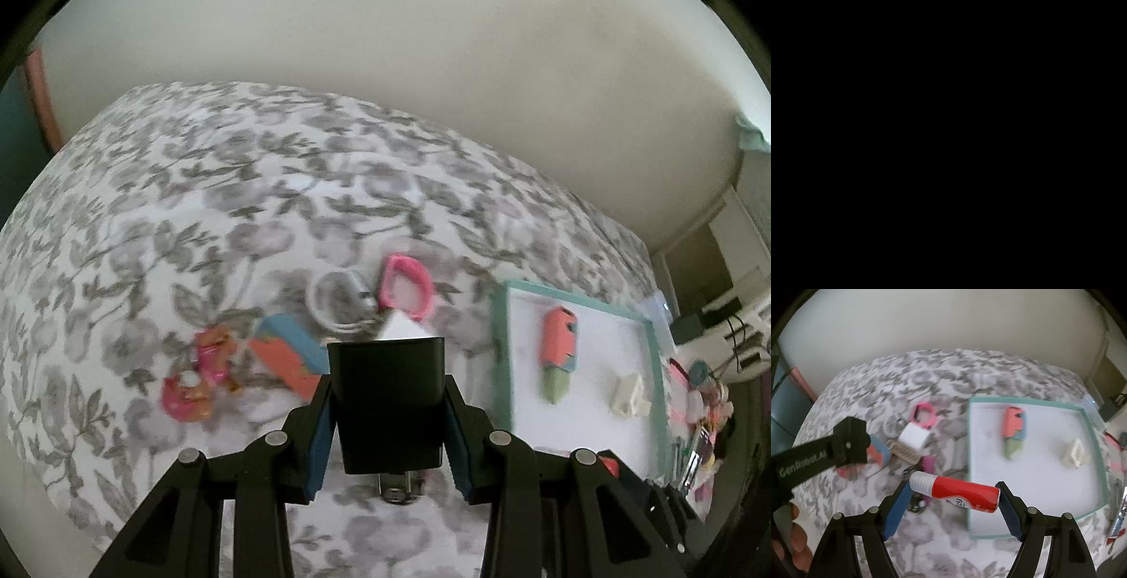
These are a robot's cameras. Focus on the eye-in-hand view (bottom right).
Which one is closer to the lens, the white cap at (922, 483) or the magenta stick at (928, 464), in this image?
It looks like the white cap is nearer.

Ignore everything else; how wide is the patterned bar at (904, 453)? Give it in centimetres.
It measures about 2.5 centimetres.

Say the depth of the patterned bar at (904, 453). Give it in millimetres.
I'd estimate 225 millimetres.

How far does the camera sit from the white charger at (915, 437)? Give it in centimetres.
I'd estimate 22.1 centimetres.

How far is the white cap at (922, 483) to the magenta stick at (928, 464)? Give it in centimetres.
~11.5 centimetres

